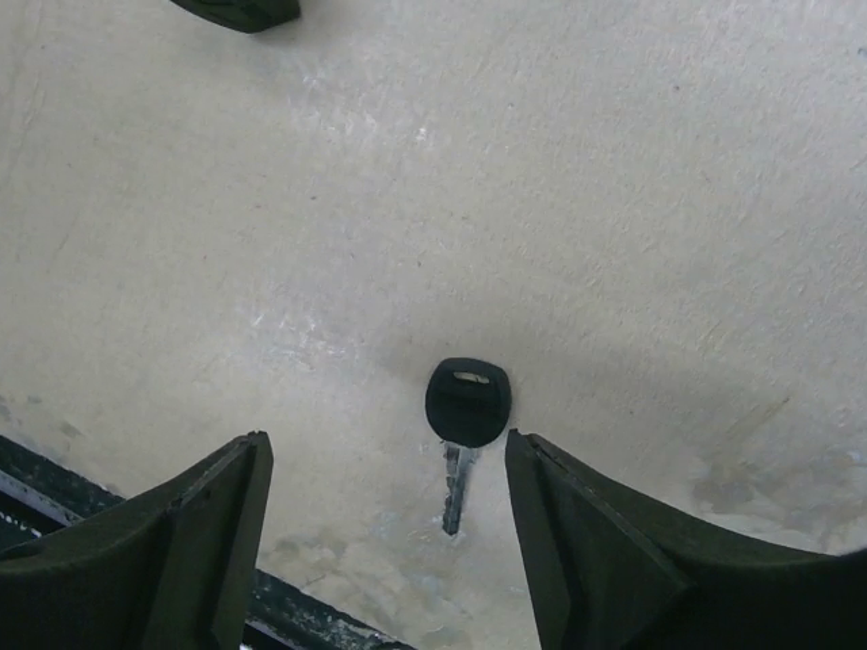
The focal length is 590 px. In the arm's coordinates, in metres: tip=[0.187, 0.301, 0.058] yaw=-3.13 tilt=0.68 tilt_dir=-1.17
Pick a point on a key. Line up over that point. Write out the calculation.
Key: pixel (468, 392)
Going straight down, the gripper lands at: (429, 390)
Offset right in the image ≈ 0.012 m
Offset up in the image ≈ 0.001 m
Image right, in the arm's axes = (cos(yaw), sin(yaw)) = (cos(-3.13), sin(-3.13)) = (-1.000, -0.012)
Image up, in the arm's axes = (-sin(yaw), cos(yaw)) = (0.012, -1.000)
Move = offset right × image right + offset up × image up = 0.012 × (-1.000, -0.012) + 0.001 × (0.012, -1.000) = (-0.012, -0.001) m
New position = tip + move = (0.187, 0.301) + (-0.012, -0.001) = (0.175, 0.300) m
Distance to move = √((-0.012)² + (-0.001)²) = 0.012 m
Lined up already (within 0.02 m)? 0.012 < 0.02, so yes
